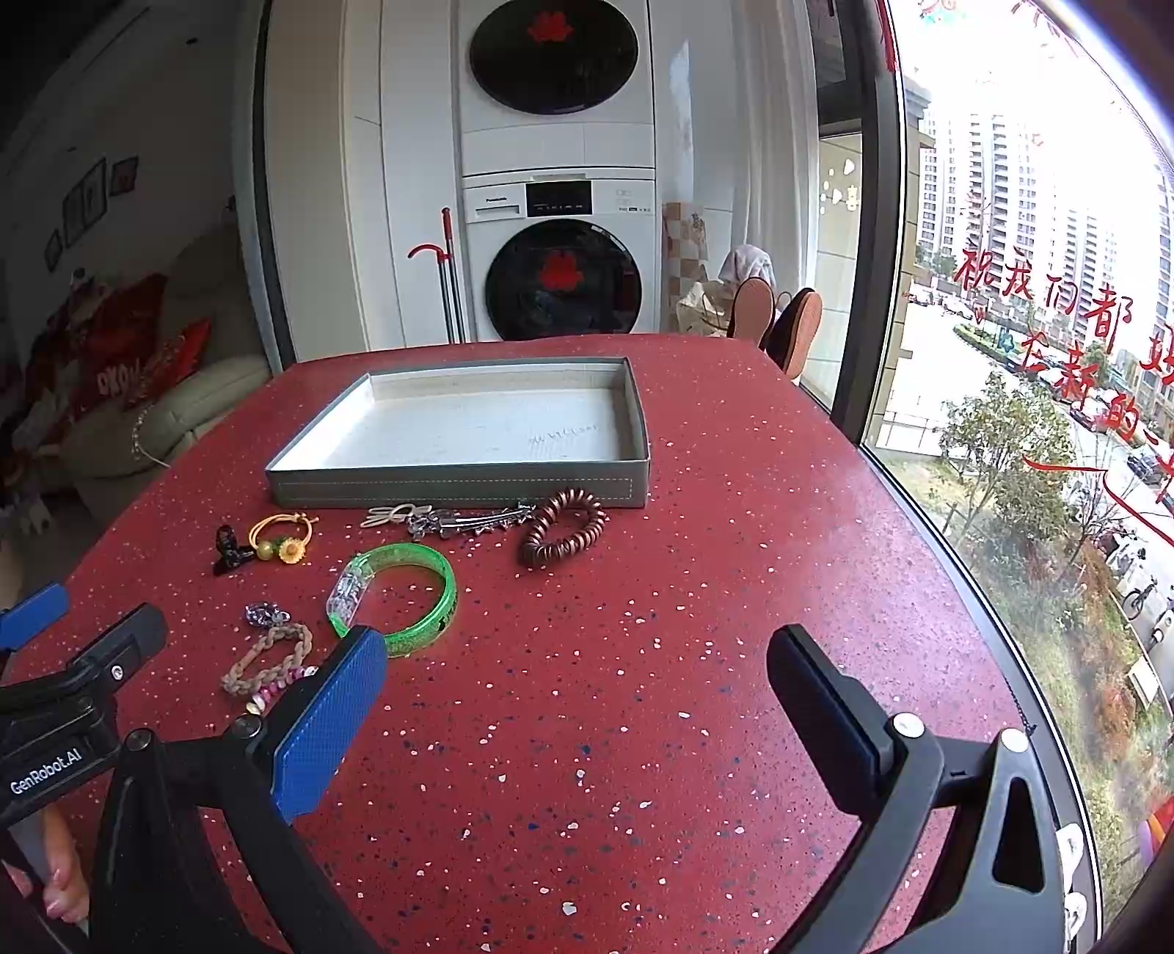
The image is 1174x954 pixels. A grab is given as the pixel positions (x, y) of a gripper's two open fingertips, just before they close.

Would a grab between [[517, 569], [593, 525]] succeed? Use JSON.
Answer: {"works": false, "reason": "finger_hits_object"}

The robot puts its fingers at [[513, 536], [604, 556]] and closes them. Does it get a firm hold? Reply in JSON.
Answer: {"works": true}

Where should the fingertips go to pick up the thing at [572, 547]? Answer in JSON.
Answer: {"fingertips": [[521, 523], [610, 547]]}

